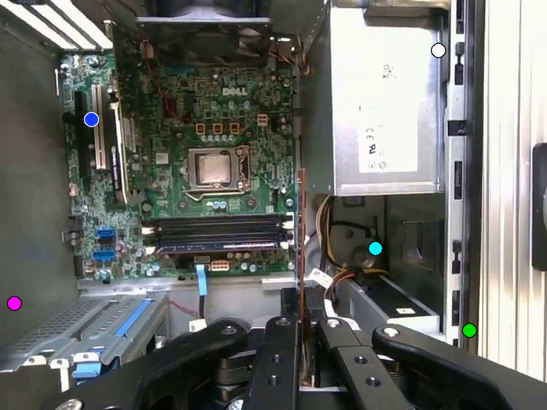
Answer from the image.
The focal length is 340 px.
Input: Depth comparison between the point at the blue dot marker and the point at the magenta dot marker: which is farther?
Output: The point at the blue dot marker, by depth.
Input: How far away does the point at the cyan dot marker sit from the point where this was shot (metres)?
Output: The camera is 0.400 m from the point at the cyan dot marker.
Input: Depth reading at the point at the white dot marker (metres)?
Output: Roughly 0.235 m from the viewpoint.
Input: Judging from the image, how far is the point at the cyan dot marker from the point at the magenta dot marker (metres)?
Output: Somewhere around 0.357 m.
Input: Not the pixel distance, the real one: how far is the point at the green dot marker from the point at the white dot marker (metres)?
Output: Around 0.201 m, point to point.
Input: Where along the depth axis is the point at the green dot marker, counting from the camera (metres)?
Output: 0.241 m, roughly.
